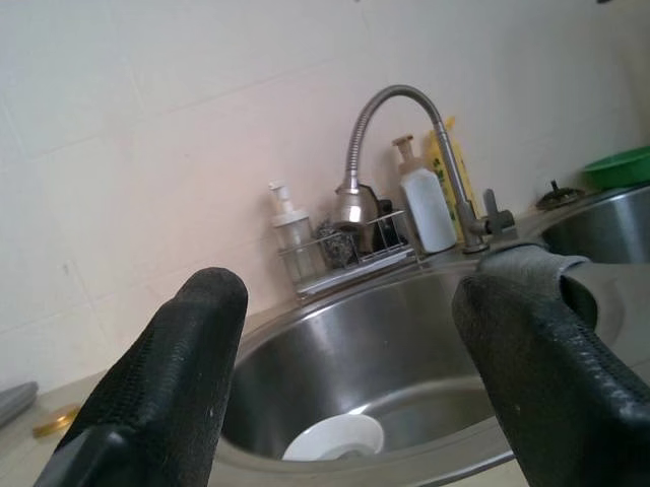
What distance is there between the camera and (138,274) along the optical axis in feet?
2.06

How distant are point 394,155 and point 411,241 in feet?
0.47

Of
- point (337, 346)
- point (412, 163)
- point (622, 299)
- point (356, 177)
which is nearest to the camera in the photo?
point (622, 299)

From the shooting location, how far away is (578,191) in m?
0.69

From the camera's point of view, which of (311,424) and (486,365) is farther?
(311,424)

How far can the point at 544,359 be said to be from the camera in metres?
0.07

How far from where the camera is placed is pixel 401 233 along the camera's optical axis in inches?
24.65

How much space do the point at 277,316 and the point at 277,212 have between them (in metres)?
0.15

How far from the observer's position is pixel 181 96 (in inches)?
24.68

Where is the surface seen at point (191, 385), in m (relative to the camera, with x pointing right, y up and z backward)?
(-0.021, -0.022, -0.064)

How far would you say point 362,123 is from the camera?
476 mm

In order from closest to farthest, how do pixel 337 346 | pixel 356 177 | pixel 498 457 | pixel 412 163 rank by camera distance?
pixel 498 457 → pixel 356 177 → pixel 337 346 → pixel 412 163

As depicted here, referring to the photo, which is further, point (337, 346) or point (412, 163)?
point (412, 163)

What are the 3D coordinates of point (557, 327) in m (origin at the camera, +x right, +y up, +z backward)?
(0.038, -0.014, -0.068)

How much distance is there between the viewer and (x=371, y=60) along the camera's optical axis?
657 mm

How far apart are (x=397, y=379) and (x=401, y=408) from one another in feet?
0.12

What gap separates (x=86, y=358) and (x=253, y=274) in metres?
0.28

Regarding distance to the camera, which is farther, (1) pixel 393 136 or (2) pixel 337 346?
(1) pixel 393 136

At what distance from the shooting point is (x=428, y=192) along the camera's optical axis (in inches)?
24.31

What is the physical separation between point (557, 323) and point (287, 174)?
23.59 inches

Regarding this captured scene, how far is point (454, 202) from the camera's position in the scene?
2.084ft

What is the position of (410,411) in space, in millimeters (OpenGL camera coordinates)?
(109, -215, -529)

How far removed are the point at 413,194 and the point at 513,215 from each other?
18.1cm
